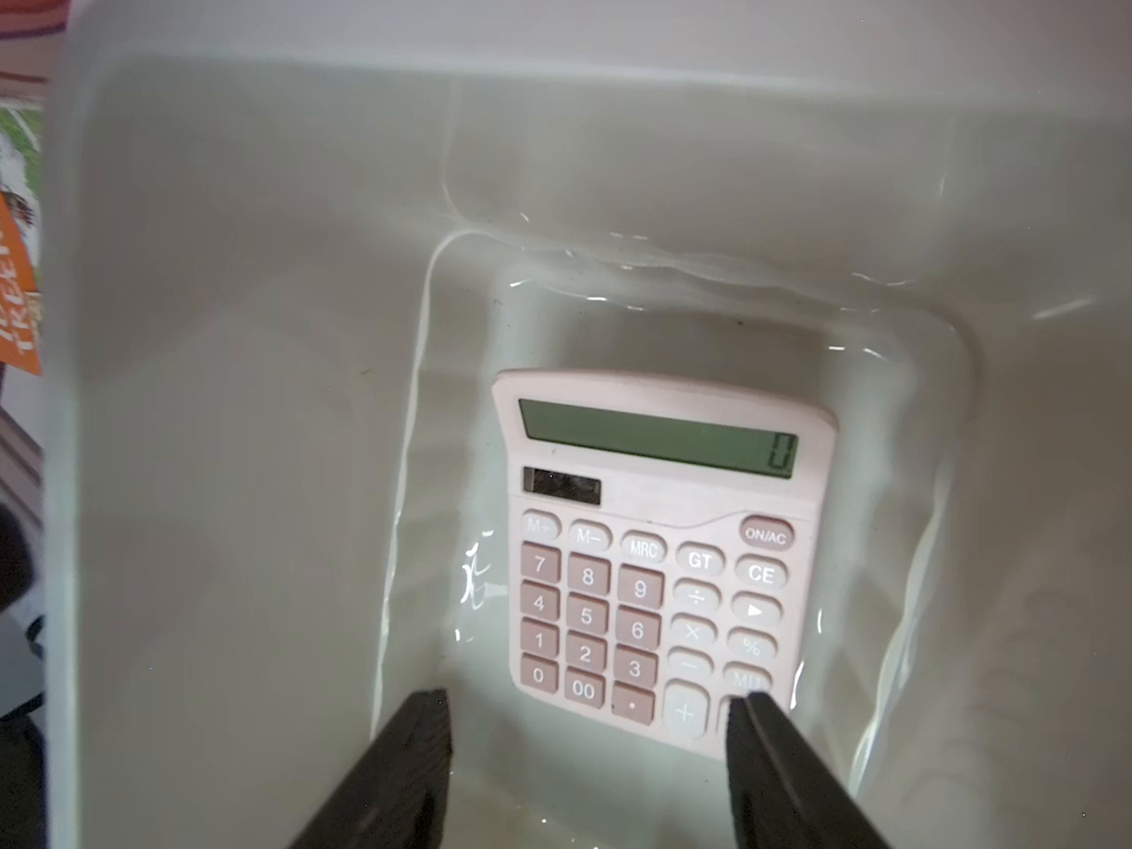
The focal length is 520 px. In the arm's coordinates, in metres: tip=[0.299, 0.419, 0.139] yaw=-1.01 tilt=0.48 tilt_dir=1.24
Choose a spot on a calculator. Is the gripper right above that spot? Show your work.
Calculator: at (666, 479)
Spot straight below the gripper: (685, 554)
Error right in the picture ≈ -0.006 m
Error up in the picture ≈ 0.026 m
Picture right, in the arm's axes = (cos(yaw), sin(yaw)) = (cos(-1.01), sin(-1.01)) = (0.532, -0.847)
Picture up, in the arm's axes = (-sin(yaw), cos(yaw)) = (0.847, 0.532)
Move = error right × picture right + error up × picture up = -0.006 × (0.532, -0.847) + 0.026 × (0.847, 0.532) = (0.019, 0.019) m
Goal = tip + move = (0.299, 0.419) + (0.019, 0.019) = (0.318, 0.438) m
Length of the move = √(0.019² + 0.019²) = 0.027 m
Lined up (within 0.02 m)? 0.027 ≥ 0.02, so no
